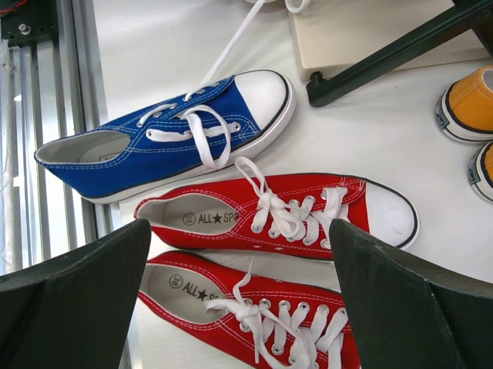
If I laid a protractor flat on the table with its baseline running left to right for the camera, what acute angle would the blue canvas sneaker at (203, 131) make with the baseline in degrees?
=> 25
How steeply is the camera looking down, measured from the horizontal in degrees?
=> 74
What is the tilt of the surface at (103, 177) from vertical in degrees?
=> 23
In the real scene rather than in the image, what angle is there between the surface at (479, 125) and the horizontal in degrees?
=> 78
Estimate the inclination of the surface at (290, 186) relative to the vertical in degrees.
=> 60
